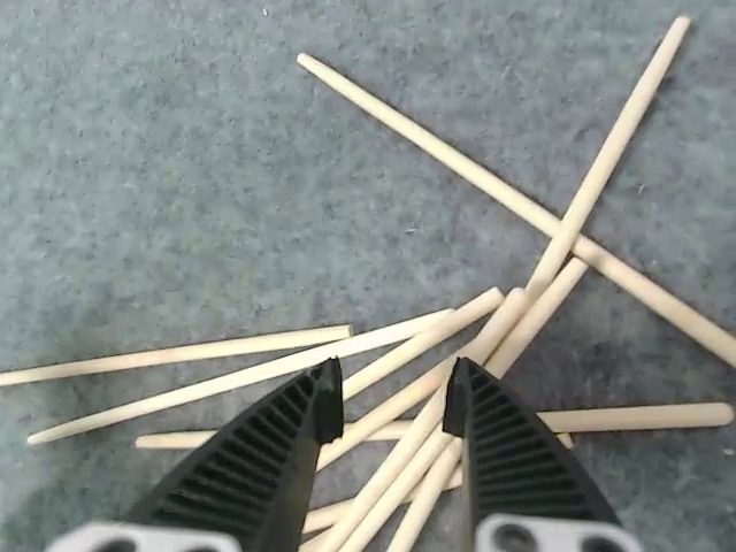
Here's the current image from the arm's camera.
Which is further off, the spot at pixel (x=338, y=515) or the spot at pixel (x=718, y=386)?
The spot at pixel (x=338, y=515)
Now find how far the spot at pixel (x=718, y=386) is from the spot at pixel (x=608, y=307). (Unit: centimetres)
About 3.6 cm
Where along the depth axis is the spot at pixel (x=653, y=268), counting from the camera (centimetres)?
About 16.6 cm
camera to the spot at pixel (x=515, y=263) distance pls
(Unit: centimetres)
About 18.0 cm
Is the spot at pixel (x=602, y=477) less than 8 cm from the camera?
No
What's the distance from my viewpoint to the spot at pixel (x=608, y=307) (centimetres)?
About 16.7 cm
